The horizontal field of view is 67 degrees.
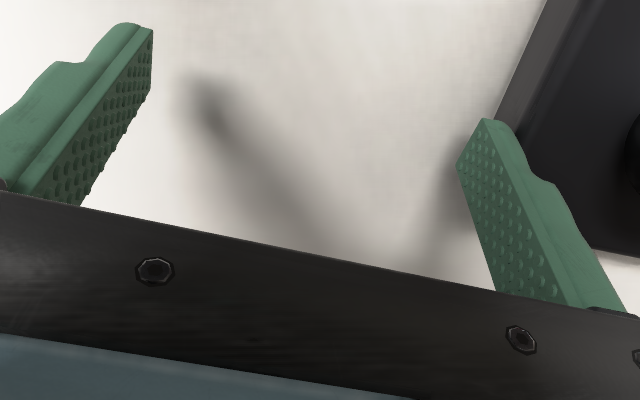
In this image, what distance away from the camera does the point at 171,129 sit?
182 mm

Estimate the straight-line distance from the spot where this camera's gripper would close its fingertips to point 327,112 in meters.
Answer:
0.025

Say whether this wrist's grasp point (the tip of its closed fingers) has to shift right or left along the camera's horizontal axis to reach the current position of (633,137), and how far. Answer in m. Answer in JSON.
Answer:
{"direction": "right", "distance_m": 0.090}

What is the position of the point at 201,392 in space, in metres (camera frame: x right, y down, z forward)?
(-0.012, 0.020, 0.049)

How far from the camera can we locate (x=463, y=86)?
0.166 metres

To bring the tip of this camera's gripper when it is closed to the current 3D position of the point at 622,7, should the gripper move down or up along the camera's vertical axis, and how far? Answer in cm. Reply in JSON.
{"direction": "up", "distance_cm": 1.9}

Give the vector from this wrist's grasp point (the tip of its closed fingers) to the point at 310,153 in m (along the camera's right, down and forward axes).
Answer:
(-0.003, 0.012, 0.035)

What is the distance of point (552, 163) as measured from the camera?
150 mm

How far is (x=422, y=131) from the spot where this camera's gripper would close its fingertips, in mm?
47

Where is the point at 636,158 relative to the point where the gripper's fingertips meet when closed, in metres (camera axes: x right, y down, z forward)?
(0.090, 0.018, -0.014)

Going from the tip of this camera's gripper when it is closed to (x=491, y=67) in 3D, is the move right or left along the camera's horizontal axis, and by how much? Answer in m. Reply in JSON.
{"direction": "right", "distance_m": 0.058}

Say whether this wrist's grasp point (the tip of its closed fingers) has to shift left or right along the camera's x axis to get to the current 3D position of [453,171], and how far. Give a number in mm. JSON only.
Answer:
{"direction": "right", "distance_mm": 52}

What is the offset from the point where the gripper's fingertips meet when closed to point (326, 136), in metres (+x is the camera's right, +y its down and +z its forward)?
(0.003, 0.006, 0.030)

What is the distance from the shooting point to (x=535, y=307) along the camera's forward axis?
7.3 cm

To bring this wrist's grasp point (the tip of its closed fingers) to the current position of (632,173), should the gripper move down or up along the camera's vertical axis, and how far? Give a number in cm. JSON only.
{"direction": "down", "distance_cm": 2.3}

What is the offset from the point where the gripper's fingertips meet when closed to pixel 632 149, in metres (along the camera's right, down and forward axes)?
(0.090, 0.016, -0.012)

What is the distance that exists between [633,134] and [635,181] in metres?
0.014

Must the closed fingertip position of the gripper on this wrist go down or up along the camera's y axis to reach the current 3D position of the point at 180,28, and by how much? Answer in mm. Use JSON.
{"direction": "up", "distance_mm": 27}
